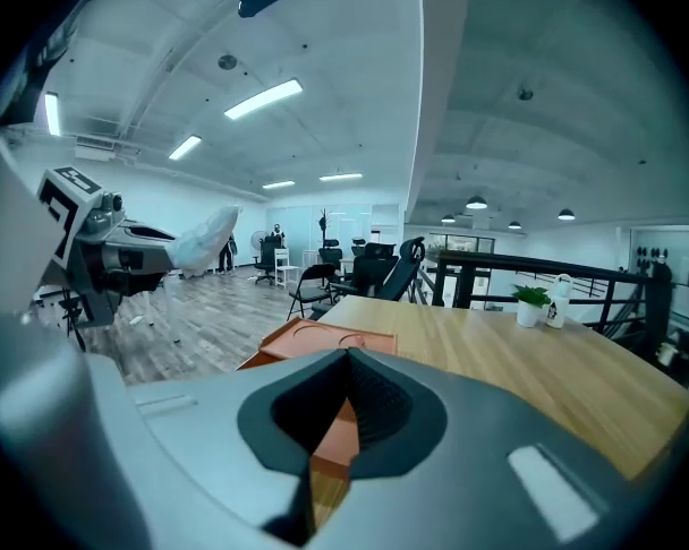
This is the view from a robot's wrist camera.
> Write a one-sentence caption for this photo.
A wide-angle view over a robot gripper shows a wooden table in a bright, open room with chairs and ceiling lights.
> Distance of the organiser located at (323, 341) from the lens? Measure in metres. A rough figure will do. Digits only.
0.3
> Is it the spot at pixel (333, 285) or the spot at pixel (305, 157) that's closer to the camera?
spot at pixel (333, 285)
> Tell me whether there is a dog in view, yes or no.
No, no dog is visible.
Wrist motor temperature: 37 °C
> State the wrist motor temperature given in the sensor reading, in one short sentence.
The wrist motor temperature is 37 °C.
> How far does the camera sit from the spot at pixel (442, 155)? Measure in metres. A rough figure will do. Digits only.
3.3
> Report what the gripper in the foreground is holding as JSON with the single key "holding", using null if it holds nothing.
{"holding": null}
